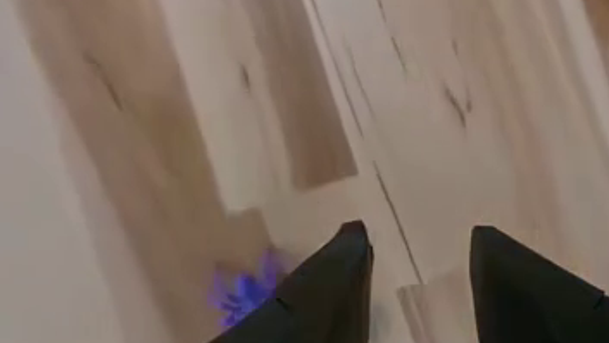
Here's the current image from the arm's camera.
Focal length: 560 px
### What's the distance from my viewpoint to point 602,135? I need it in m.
Looks like 0.173 metres.

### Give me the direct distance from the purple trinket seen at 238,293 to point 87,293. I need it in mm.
I'd say 49 millimetres.

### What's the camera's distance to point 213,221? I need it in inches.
Roughly 7.3 inches from the viewpoint.

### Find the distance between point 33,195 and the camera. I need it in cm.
19.1 centimetres.

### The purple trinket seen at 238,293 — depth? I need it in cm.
The camera is 18.4 centimetres from the purple trinket seen at 238,293.

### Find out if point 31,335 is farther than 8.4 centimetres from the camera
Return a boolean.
True

